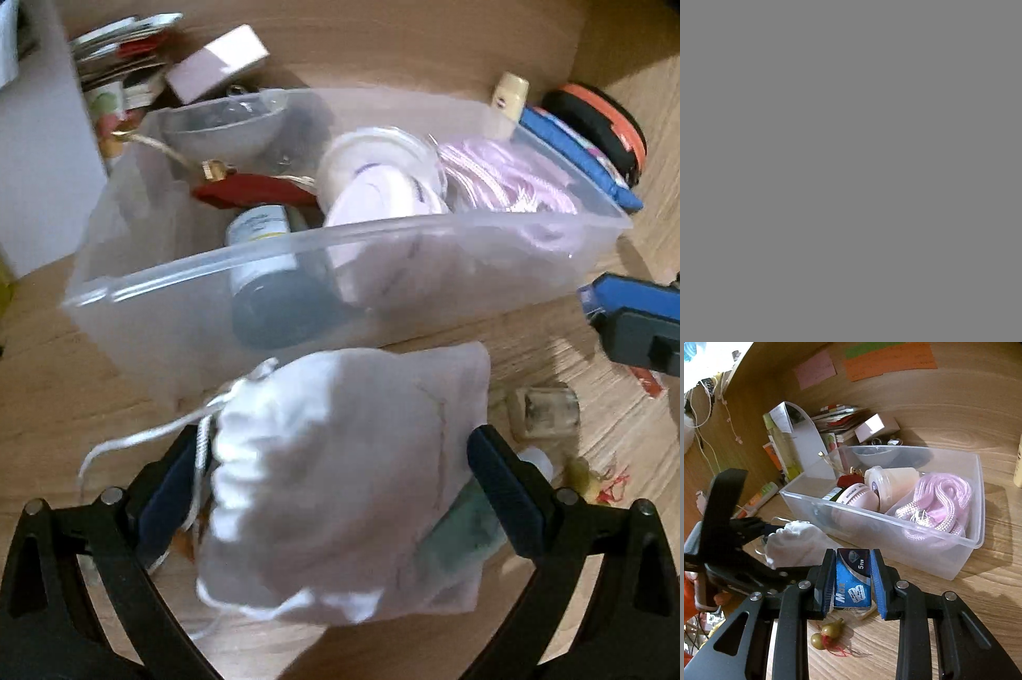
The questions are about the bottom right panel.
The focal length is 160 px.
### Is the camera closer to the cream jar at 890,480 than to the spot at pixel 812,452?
yes

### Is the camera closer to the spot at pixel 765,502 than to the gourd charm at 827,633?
no

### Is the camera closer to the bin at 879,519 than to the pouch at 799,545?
yes

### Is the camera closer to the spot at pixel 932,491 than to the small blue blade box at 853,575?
no

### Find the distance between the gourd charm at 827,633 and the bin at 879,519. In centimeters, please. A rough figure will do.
It's about 12 cm.

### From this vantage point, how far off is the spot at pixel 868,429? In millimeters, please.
Roughly 297 mm.

